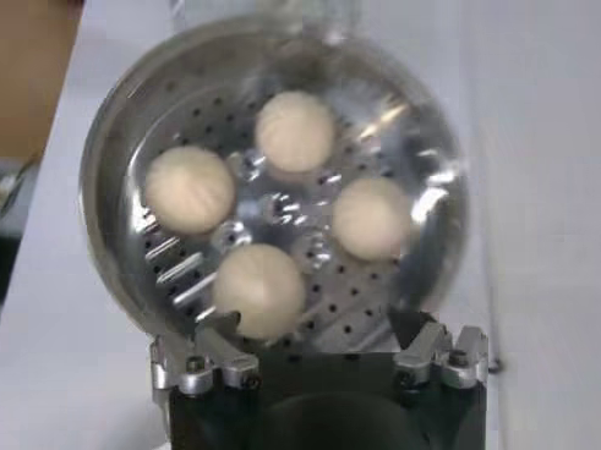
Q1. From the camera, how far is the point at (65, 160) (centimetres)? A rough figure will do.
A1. 52

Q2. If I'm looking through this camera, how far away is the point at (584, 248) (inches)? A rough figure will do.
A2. 22

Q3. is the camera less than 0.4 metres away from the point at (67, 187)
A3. No.

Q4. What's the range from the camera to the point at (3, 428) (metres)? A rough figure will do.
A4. 0.42

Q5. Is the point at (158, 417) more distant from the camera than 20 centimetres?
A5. Yes.

